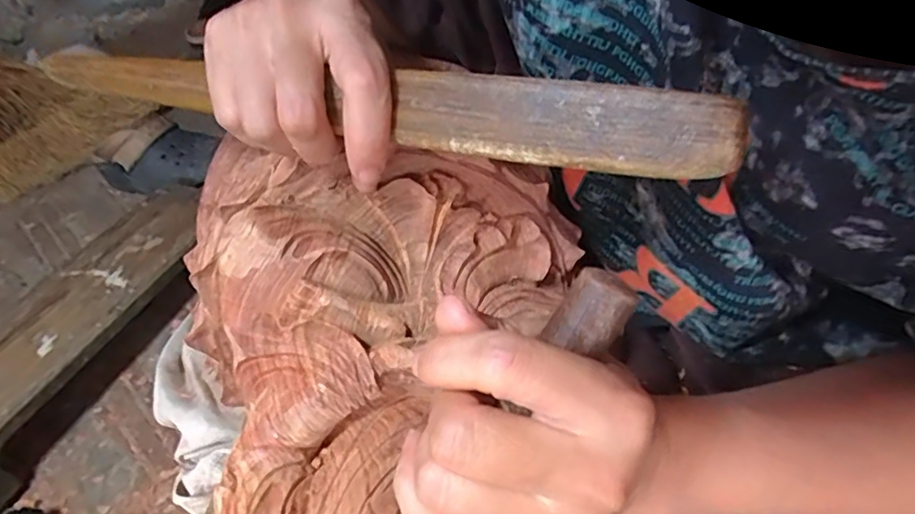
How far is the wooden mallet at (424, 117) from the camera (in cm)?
23.9
